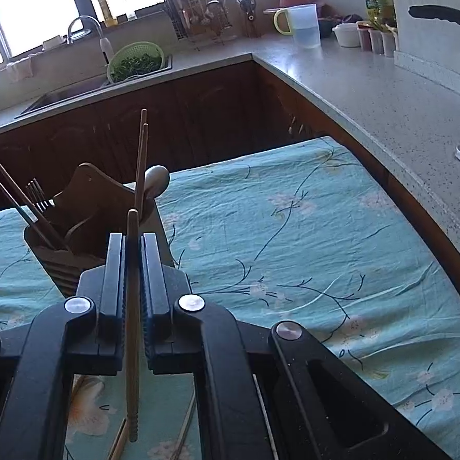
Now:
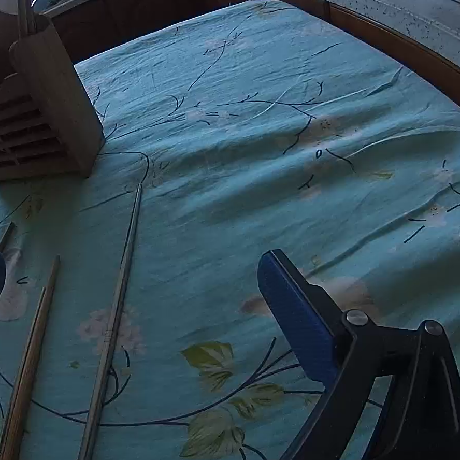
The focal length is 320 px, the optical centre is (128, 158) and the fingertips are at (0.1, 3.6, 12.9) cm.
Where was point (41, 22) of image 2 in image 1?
[147, 207]
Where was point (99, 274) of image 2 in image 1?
[168, 415]
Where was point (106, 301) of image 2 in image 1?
[172, 436]
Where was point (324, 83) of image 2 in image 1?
[365, 276]
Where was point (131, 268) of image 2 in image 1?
[193, 417]
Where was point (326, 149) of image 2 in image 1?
[348, 350]
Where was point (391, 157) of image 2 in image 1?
[392, 360]
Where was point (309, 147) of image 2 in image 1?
[337, 345]
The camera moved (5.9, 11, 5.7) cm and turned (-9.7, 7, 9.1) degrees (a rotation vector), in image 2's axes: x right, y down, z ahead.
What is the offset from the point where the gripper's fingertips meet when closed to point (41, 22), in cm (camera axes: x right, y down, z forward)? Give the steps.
In image 1: (147, 207)
Lens distortion: too large to triangulate
Estimated depth ~ 25.6 cm
Right of the camera ~ -7.7 cm
Down from the camera ~ -12.0 cm
Offset = (right, down, depth) - fingertips = (-7.7, -12.0, 25.6) - (0.1, 3.6, 12.9) = (-7.8, -15.6, 12.7) cm
Would closing now pinch that exact spot? no
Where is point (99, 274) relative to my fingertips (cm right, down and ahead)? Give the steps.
In image 1: (168, 415)
Lens distortion: too large to triangulate
Estimated depth ~ 19.7 cm
Right of the camera ~ -1.8 cm
Down from the camera ~ 7.5 cm
Offset = (right, down, depth) - fingertips = (-1.8, 7.5, 19.7) - (0.1, 3.6, 12.9) = (-1.9, 3.9, 6.8) cm
Would closing now pinch that exact spot? no
